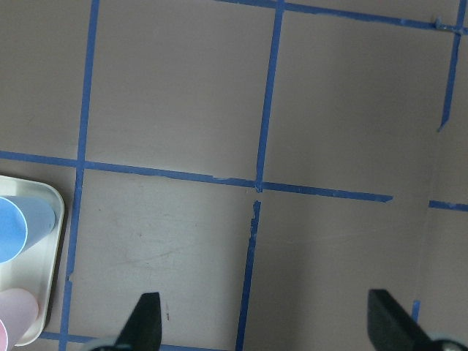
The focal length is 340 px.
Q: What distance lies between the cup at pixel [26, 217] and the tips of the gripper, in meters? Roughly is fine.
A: About 0.32 meters
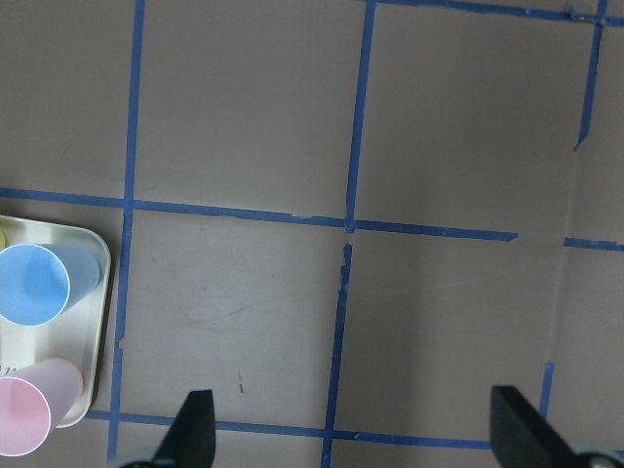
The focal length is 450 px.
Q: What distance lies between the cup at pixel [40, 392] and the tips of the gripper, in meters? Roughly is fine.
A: About 0.38 meters
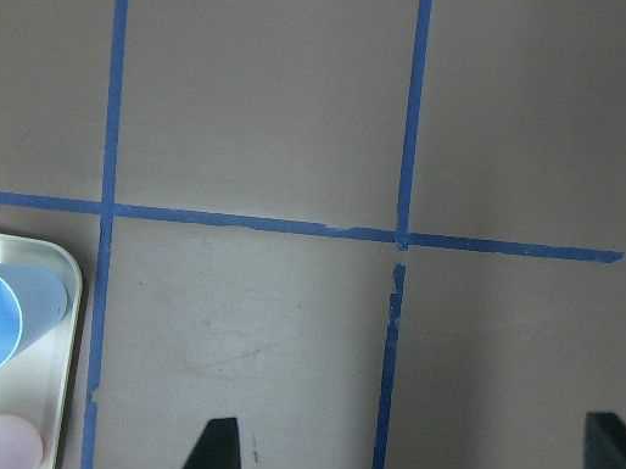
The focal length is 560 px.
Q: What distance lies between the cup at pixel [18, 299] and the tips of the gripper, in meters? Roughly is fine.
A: About 0.33 meters
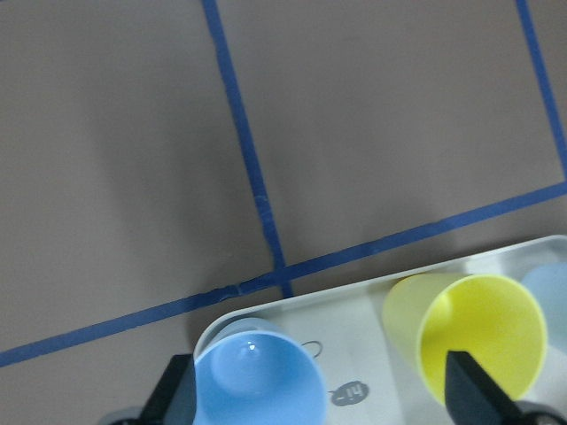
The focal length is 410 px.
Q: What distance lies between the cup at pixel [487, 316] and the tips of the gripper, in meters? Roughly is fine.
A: About 0.15 meters
